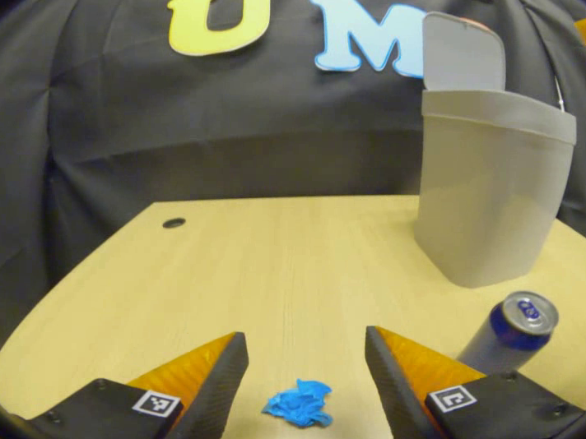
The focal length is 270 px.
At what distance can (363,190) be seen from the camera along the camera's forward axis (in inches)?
28.62

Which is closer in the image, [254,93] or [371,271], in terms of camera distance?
[371,271]

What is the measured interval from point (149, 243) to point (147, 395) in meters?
0.477

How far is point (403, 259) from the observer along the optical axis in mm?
395

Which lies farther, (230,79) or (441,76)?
(230,79)

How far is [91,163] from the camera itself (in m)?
0.646

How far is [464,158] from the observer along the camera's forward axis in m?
0.285

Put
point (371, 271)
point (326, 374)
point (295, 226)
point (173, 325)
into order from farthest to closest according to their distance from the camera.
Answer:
point (295, 226)
point (371, 271)
point (173, 325)
point (326, 374)

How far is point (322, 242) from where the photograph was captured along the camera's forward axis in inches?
18.13

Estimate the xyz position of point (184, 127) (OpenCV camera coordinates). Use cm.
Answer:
(-29.3, -28.5, 63.0)

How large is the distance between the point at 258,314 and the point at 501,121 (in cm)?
39.6

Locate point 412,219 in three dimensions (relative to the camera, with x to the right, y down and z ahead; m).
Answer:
(0.260, 0.001, 0.530)

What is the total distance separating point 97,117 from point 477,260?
3.261ft

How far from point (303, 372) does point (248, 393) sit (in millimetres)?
59

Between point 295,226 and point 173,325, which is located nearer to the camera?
point 173,325

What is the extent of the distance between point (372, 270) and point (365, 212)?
238 mm

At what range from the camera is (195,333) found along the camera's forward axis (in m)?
0.266

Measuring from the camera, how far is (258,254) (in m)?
0.430

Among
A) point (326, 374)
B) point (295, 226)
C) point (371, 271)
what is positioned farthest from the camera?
point (295, 226)

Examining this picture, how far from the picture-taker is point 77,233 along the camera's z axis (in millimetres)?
734

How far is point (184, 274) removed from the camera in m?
0.376

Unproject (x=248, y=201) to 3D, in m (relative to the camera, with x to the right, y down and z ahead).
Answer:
(-0.117, -0.055, 0.678)

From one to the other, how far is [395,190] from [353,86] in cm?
35.5
